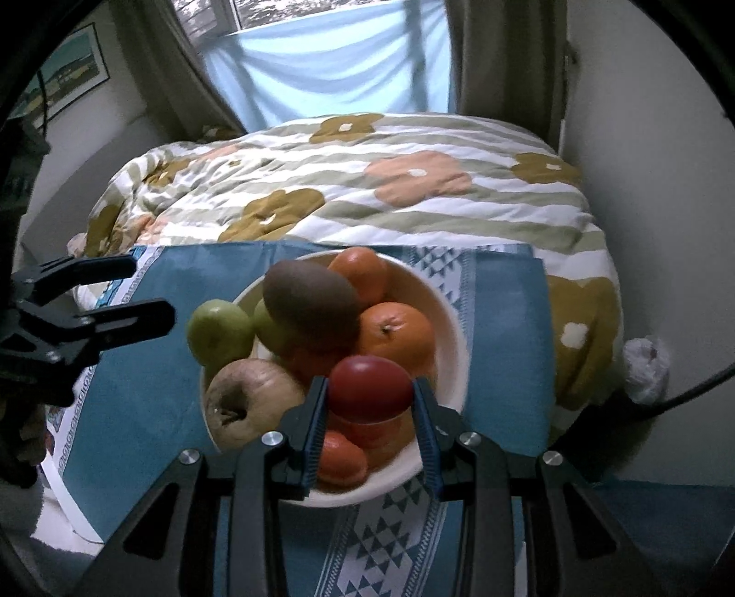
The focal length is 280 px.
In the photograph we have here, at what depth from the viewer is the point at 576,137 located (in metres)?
0.70

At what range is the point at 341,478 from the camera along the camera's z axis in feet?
0.47

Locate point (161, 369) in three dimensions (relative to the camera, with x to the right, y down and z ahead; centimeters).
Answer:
(-22.3, 6.0, 24.0)

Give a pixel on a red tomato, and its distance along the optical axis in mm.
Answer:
(370, 391), 104 mm

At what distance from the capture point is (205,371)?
0.628 feet

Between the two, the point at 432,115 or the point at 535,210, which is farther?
the point at 432,115

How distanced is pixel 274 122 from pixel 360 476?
173.1 centimetres

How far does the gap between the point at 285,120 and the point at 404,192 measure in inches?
45.43

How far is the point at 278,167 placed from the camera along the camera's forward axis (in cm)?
83.8

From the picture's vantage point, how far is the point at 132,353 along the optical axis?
0.847ft

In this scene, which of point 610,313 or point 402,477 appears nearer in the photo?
point 402,477

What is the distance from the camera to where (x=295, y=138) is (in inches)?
36.93

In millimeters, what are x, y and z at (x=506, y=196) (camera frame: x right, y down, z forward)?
(334, -283, 578)

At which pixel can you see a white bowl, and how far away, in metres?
(453, 331), 0.186 metres

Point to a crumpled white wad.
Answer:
[646, 367]

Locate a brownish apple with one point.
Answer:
(248, 402)

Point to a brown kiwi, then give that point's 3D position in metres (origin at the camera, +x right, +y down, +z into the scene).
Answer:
[312,302], at (-0.031, -0.006, 0.157)

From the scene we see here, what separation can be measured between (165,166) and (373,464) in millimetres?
1536

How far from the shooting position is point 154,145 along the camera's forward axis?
1.06m

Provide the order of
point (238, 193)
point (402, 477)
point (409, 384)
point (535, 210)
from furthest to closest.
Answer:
point (238, 193) → point (535, 210) → point (402, 477) → point (409, 384)

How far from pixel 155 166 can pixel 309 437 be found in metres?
1.47

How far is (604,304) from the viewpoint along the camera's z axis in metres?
0.37
